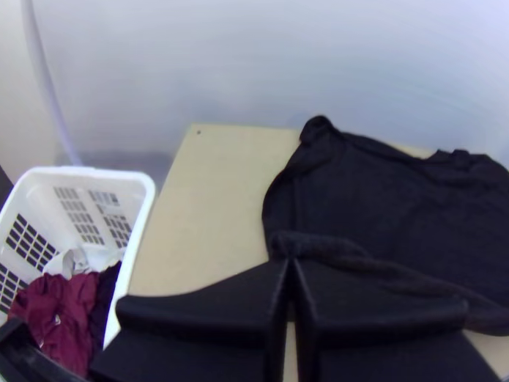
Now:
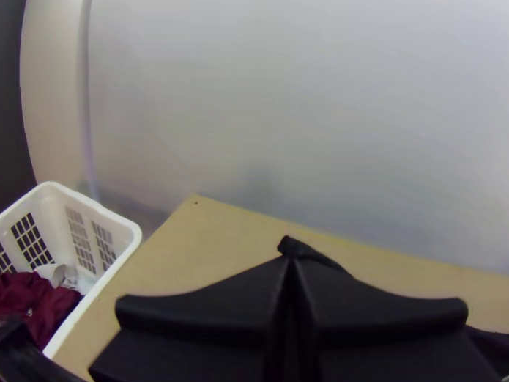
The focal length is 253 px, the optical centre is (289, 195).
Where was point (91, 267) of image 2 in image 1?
[97, 239]
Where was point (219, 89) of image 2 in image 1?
[204, 10]
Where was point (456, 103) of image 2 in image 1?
[451, 12]
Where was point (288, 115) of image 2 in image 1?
[285, 26]
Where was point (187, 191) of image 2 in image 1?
[180, 124]
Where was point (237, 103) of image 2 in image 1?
[227, 20]
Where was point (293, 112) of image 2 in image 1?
[290, 22]
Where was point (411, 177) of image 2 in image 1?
[410, 77]
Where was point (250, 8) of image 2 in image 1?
out of view
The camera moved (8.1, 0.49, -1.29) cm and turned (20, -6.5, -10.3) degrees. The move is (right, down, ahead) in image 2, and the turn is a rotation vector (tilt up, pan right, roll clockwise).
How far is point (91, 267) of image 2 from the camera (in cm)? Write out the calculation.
Match in image 1: (97, 239)
Lens distortion: too large to triangulate
Estimated depth ≈ 49.9 cm
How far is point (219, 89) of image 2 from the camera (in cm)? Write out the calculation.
Match in image 1: (204, 10)
Lens distortion: too large to triangulate
Estimated depth ≈ 44.7 cm
